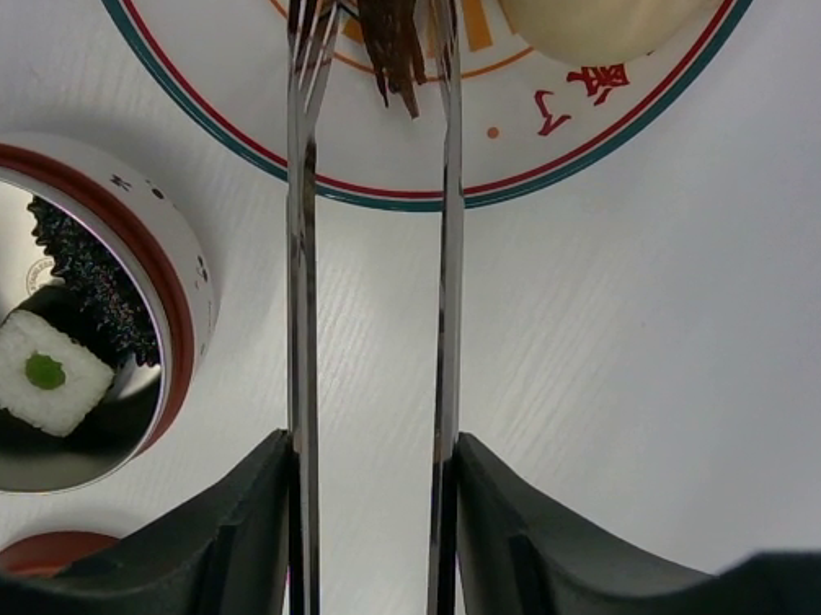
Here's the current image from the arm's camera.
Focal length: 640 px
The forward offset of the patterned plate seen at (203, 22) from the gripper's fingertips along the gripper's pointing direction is 12cm.
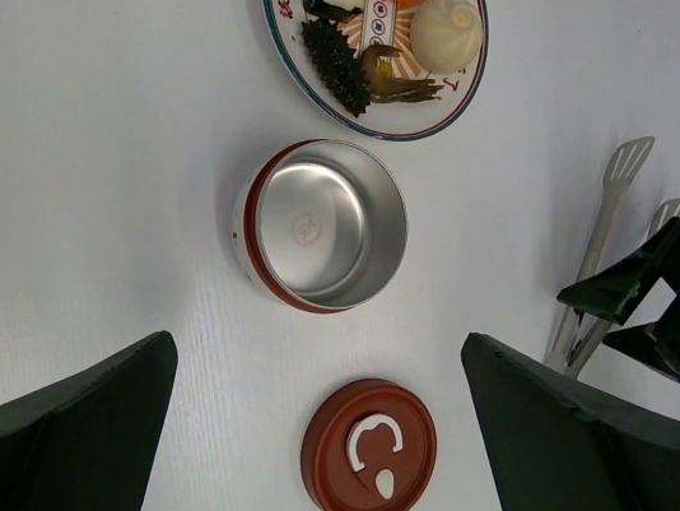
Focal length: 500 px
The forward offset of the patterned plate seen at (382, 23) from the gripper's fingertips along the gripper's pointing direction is 33cm.
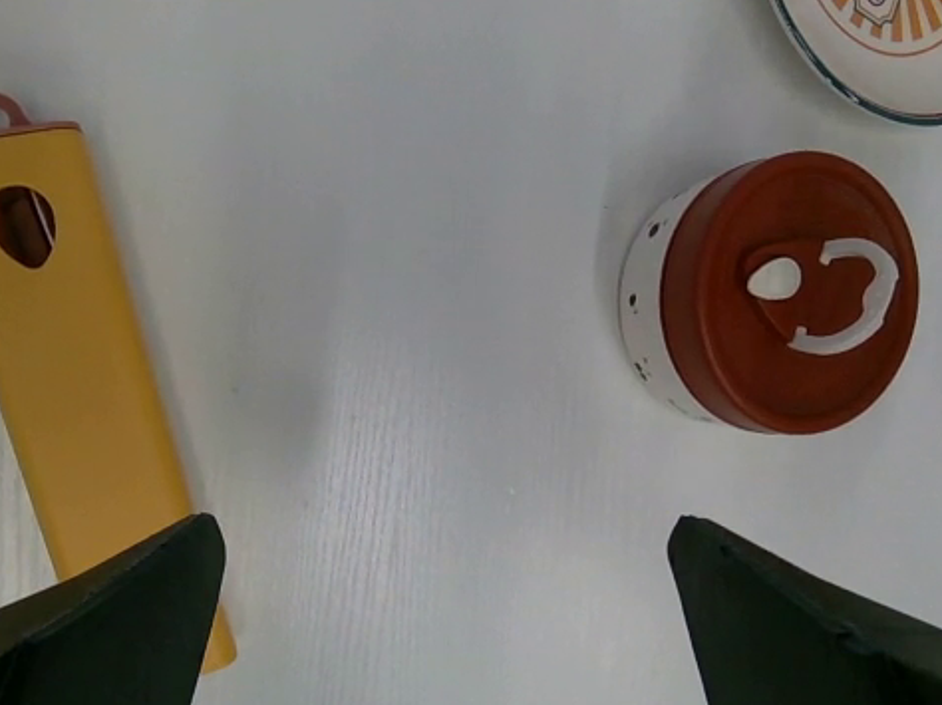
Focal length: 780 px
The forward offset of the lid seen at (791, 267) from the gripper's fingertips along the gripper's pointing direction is 17cm.
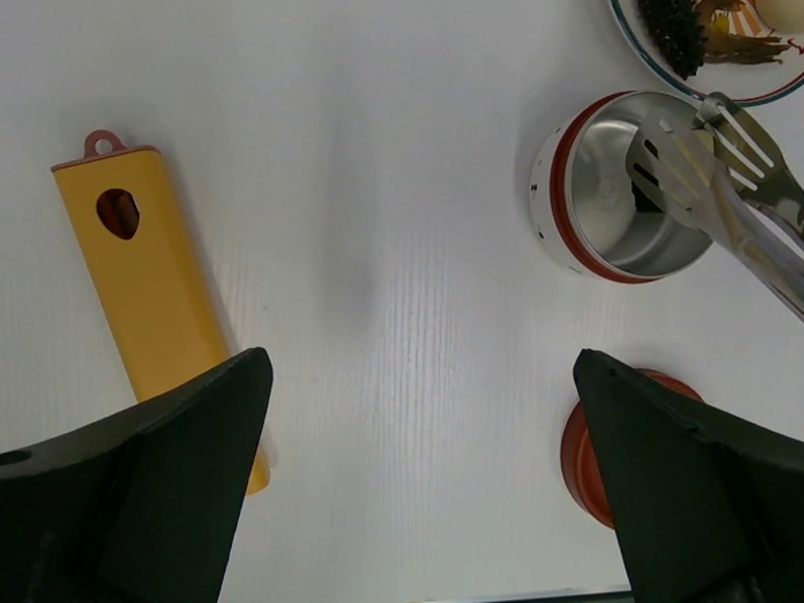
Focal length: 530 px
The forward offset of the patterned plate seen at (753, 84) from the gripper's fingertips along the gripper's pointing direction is 27cm.
